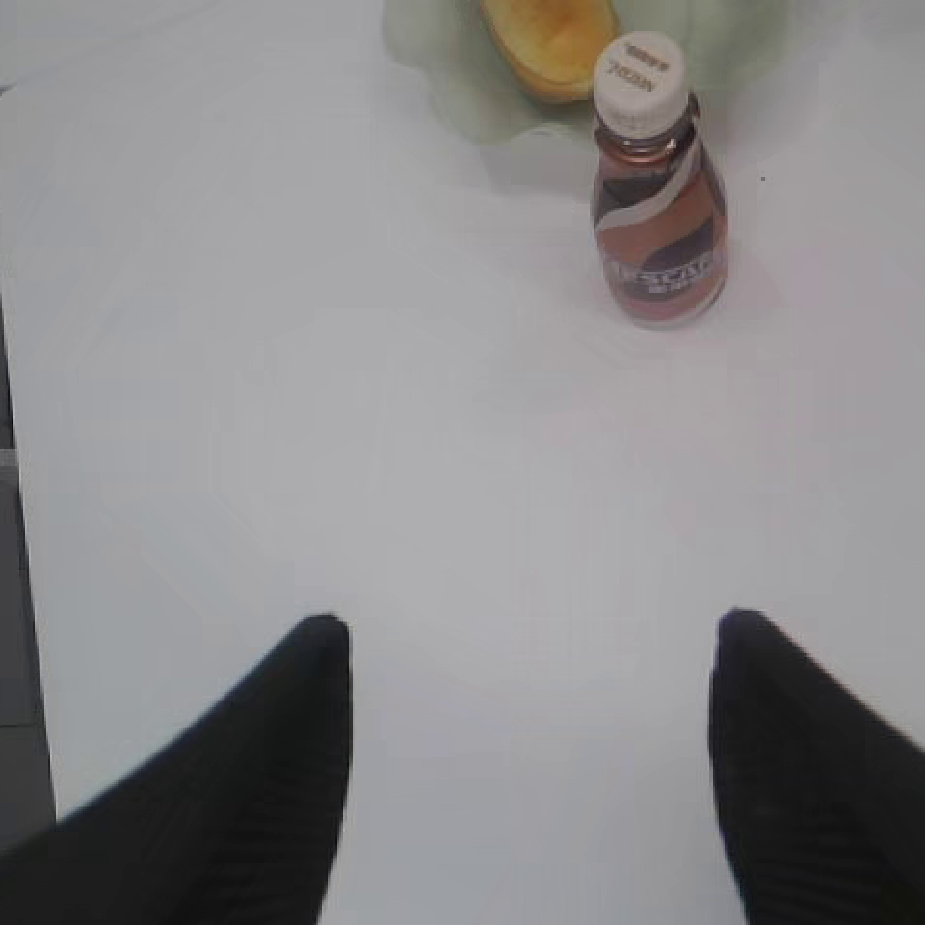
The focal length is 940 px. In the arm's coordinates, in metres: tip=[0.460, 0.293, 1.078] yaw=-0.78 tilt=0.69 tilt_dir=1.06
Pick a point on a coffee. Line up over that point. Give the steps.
Coffee: pixel (660, 214)
Going straight down, the gripper lands at: (671, 706)
Error right in the picture ~ 0.008 m
Error up in the picture ~ 0.182 m
Picture right, in the arm's axes = (cos(yaw), sin(yaw)) = (cos(-0.78), sin(-0.78)) = (0.711, -0.703)
Picture up, in the arm's axes = (-sin(yaw), cos(yaw)) = (0.703, 0.711)
Move = error right * picture right + error up * picture up = 0.008 * (0.711, -0.703) + 0.182 * (0.703, 0.711) = (0.134, 0.124) m
New position = tip + move = (0.460, 0.293) + (0.134, 0.124) = (0.594, 0.417) m
Distance to move = sqrt(0.134**2 + 0.124**2) = 0.183 m
Already lined up (within 0.02 m)? 0.183 >= 0.02, so no
